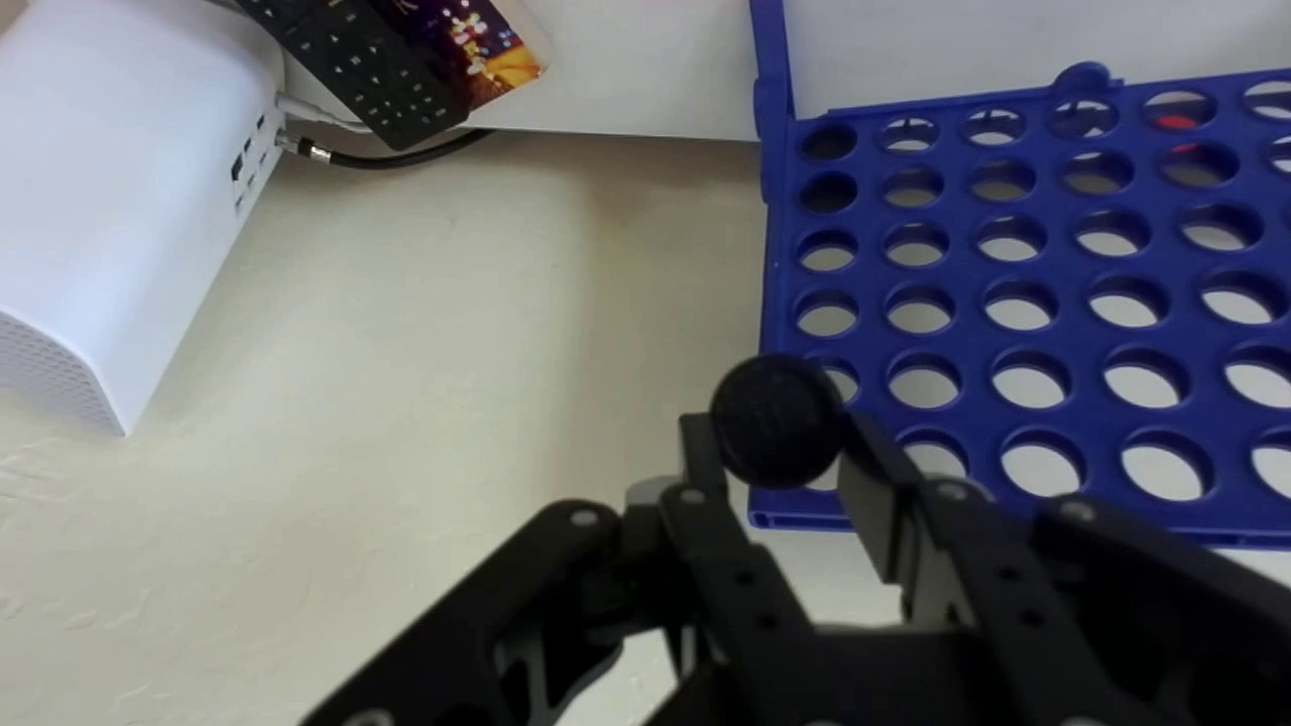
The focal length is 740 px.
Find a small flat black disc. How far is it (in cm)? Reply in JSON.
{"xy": [776, 418], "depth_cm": 16.8}
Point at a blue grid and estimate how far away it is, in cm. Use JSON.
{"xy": [964, 242], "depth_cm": 28.5}
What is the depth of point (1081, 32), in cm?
34.5
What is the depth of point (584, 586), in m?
0.112
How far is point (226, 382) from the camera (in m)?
0.403
